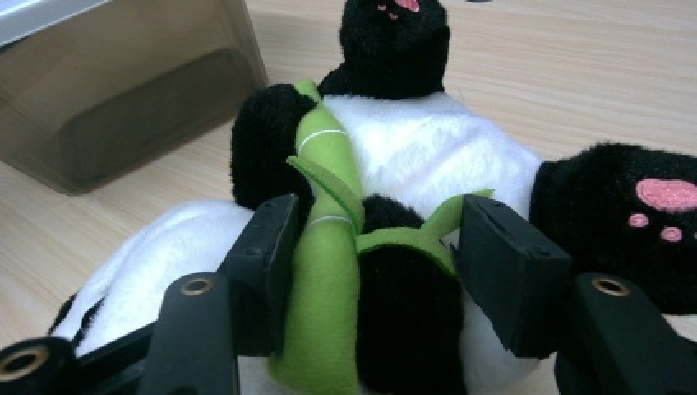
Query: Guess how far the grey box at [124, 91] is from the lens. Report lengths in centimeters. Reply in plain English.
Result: 24.3 cm.
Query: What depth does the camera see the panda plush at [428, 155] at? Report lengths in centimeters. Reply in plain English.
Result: 13.0 cm from the camera.
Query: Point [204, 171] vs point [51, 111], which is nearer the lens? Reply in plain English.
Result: It looks like point [51, 111] is nearer.
